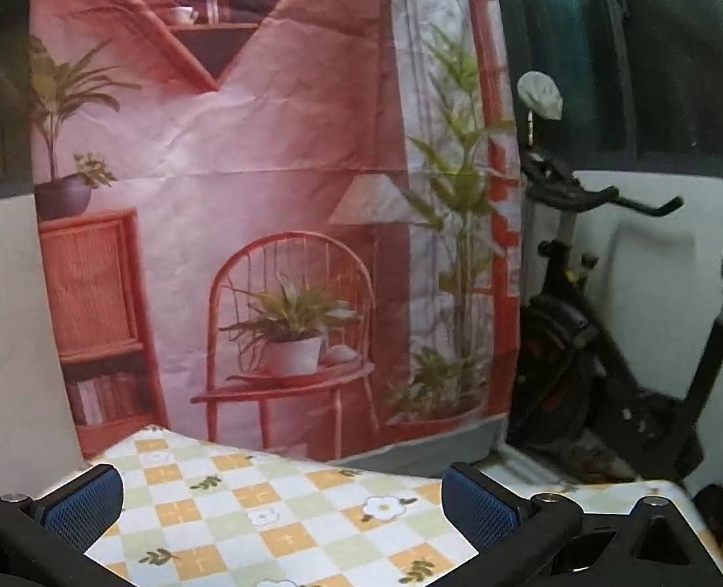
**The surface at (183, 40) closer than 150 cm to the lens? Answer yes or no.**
yes

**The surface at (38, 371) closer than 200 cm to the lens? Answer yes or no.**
yes

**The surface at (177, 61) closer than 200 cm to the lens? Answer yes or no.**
yes

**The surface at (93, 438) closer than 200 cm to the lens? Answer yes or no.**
yes

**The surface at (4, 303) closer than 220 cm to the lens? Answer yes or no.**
yes

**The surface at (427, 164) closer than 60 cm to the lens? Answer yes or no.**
no

